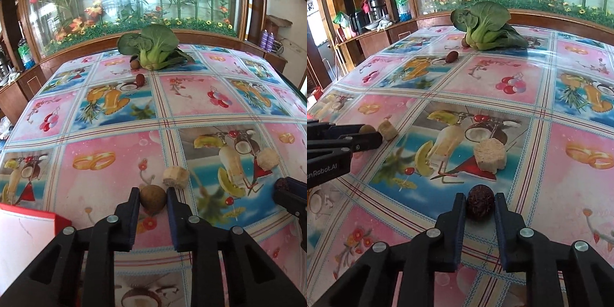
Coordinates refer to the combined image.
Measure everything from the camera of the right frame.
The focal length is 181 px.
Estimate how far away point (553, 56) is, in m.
0.291
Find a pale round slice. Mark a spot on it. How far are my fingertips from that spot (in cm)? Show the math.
Where the fingertips would meet: pixel (481, 201), depth ≈ 12.9 cm
Pale round slice: pixel (489, 155), depth ≈ 13.6 cm
Forward = object depth - fingertip depth = 13.6 - 12.9 = 0.7 cm
Right of the fingertips ≈ 0.7 cm
Down from the fingertips ≈ -3.4 cm
Straight-line distance = √(forward² + right² + down²) = √(0.7² + 0.7² + (-3.4)²) = 3.5 cm
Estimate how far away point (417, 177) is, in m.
0.149
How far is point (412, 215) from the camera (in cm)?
12.7
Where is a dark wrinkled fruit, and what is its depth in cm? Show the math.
Location: (480, 201)
Opposite edges: (480, 184), (480, 221)
Size in the image = 221 - 184 = 37 px
Real size ≈ 2.6 cm
Distance from the camera = focal length × real size / size in the image = 181 × 2.6 / 37 = 12.7 cm
